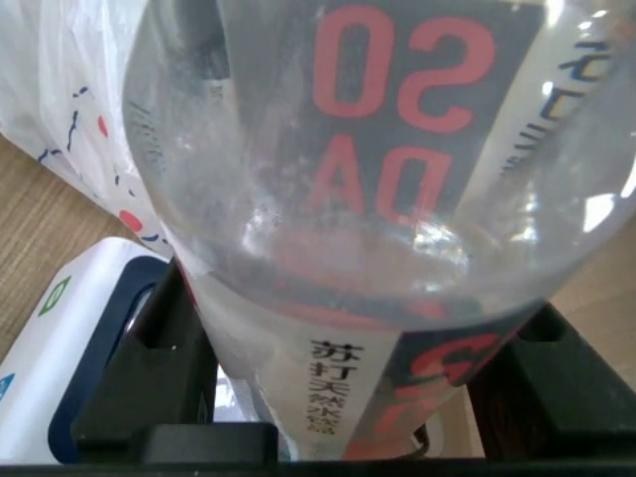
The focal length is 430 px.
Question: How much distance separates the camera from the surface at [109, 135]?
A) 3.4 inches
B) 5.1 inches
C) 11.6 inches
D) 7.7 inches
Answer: D)

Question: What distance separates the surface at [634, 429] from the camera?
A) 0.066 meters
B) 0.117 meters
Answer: A)

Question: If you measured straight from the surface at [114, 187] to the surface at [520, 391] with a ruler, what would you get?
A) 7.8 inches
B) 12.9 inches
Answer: A)

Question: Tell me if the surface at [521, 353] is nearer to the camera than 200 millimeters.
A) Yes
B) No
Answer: A)

